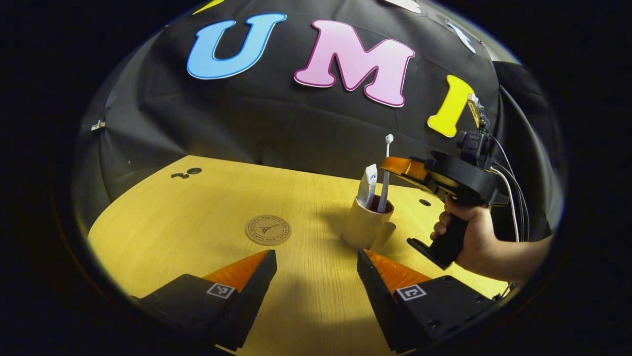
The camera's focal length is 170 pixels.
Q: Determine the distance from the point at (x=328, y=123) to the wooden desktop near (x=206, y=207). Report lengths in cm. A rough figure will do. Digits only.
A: 42
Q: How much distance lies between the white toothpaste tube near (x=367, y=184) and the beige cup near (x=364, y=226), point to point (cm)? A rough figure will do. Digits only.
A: 8
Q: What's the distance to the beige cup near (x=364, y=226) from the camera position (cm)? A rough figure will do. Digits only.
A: 25
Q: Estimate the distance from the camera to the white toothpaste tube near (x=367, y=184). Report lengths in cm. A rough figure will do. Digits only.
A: 26
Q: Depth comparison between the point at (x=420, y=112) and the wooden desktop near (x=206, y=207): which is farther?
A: point at (x=420, y=112)
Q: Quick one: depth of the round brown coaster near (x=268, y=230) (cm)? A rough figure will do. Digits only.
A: 29
